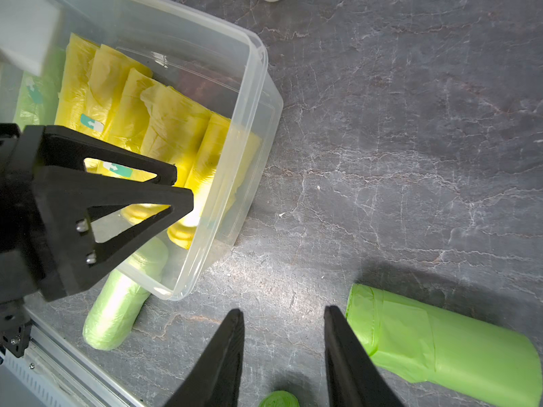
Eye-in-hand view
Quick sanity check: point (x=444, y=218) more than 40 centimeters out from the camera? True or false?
False

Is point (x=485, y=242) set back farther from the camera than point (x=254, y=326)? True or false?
False

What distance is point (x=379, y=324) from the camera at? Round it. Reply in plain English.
Depth: 18 centimeters.

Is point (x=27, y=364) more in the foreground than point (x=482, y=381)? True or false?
False

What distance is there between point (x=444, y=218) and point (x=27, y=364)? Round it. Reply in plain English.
About 68 centimeters.

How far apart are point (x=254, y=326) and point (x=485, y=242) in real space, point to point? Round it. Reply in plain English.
About 24 centimeters apart.

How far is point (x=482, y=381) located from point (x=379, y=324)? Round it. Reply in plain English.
roughly 7 centimeters

